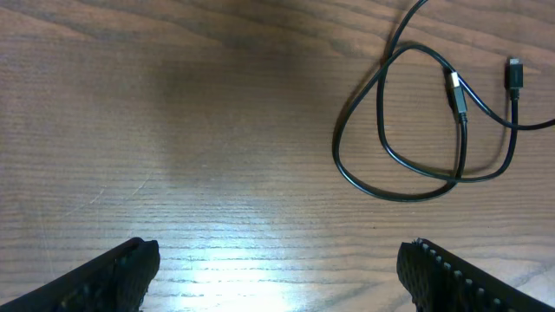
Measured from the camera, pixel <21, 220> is 17.3 cm away.
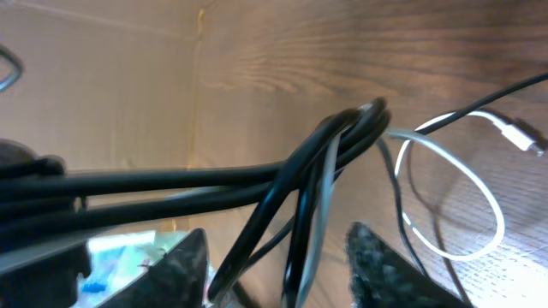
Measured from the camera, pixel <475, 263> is 19.7 cm away.
